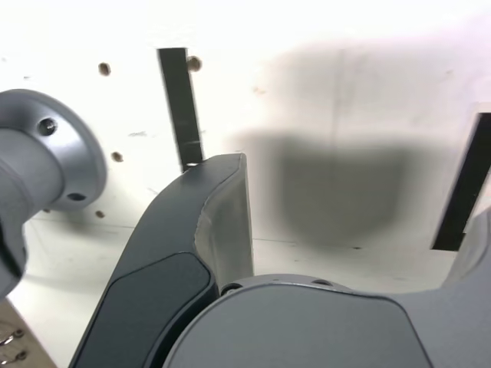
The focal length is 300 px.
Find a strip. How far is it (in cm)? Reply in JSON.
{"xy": [179, 107], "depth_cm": 20.4}
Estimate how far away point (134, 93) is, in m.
0.205
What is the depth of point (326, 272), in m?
0.258
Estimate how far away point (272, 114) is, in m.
0.194
